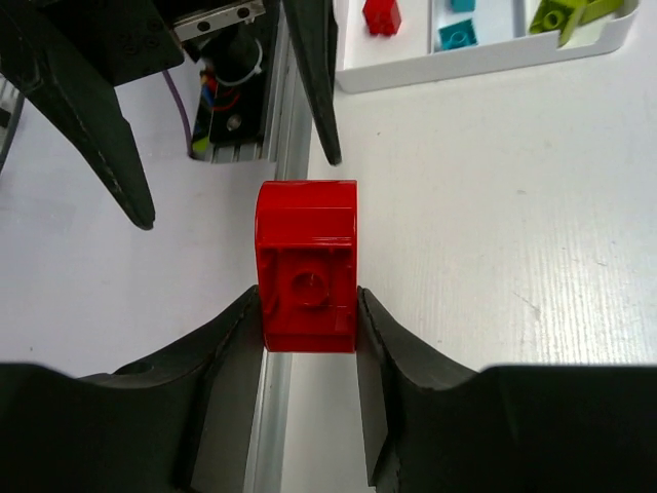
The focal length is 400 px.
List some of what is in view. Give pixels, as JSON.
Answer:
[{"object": "small red brick", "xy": [382, 14]}]

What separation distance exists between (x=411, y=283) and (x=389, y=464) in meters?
0.290

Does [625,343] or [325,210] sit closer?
[325,210]

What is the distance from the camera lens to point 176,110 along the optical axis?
520 mm

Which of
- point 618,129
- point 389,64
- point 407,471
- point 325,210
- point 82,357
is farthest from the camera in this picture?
point 82,357

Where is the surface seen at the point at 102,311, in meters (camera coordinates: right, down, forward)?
(-0.270, 0.070, 0.475)

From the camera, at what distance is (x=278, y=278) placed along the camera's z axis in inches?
5.31

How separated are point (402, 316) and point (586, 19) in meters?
0.307

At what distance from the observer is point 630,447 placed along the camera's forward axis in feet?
0.099

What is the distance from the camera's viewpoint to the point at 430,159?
379 mm

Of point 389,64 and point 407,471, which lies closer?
point 407,471

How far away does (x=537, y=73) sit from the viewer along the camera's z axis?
0.363 m

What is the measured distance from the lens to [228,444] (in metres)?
0.091

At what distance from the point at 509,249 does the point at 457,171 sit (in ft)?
0.281

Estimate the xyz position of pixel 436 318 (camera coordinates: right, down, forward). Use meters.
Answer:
(0.091, 0.056, 0.339)

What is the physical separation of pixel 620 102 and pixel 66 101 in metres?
0.394

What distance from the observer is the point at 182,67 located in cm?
53.8

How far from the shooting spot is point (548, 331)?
307 mm
